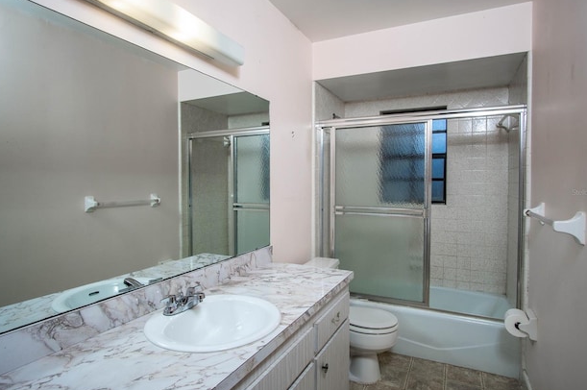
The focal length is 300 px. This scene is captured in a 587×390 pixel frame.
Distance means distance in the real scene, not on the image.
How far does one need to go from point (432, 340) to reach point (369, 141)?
1.60 m

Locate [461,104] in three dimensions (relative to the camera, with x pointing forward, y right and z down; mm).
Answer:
(2902, 1628, -878)

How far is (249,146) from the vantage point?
179 centimetres

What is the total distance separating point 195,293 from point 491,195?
2.80 meters

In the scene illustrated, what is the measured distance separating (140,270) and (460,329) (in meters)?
2.17

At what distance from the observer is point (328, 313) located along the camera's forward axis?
1.38m

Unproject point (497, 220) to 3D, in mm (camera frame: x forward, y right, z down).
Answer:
(2803, 1901, 238)

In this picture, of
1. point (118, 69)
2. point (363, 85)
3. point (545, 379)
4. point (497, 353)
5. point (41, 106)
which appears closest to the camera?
point (41, 106)

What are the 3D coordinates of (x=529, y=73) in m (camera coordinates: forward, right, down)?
(1.94, 1.54, -0.79)

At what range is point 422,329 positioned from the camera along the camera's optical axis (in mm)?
2303

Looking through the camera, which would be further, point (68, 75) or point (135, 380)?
point (68, 75)

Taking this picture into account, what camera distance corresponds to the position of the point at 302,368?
115 cm

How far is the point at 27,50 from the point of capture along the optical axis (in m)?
0.86

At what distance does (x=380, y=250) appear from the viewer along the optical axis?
248 cm

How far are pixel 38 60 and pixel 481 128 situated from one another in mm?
3197

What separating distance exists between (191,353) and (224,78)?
128 cm

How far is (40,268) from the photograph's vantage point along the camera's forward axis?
893mm

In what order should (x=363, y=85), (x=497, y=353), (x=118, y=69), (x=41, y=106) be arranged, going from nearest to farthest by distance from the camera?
(x=41, y=106) < (x=118, y=69) < (x=497, y=353) < (x=363, y=85)

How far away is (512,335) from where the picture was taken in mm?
2016

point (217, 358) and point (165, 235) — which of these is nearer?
point (217, 358)

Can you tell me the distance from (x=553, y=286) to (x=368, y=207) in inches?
50.2

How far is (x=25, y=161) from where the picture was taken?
2.80ft

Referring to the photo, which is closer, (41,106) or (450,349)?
(41,106)
